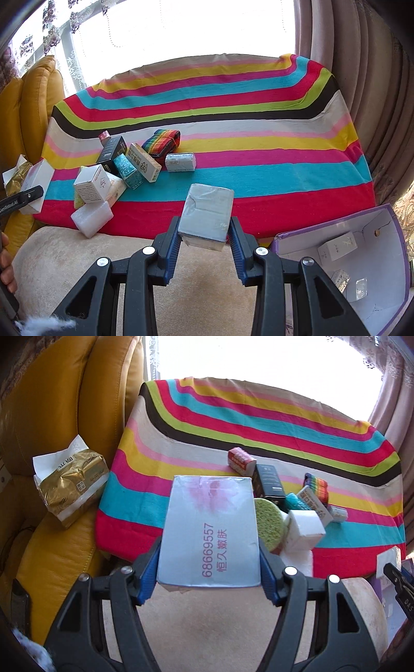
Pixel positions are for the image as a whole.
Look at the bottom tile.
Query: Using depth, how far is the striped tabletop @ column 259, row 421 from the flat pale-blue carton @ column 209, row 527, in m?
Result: around 0.494m
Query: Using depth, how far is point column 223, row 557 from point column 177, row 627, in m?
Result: around 0.097m
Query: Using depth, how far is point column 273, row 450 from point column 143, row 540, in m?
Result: around 0.385m
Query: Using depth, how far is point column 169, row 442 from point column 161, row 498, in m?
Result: around 0.165m
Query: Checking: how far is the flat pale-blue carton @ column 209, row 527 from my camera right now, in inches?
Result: around 4.1in
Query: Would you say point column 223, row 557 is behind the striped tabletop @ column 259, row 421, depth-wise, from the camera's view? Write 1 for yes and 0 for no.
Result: 0
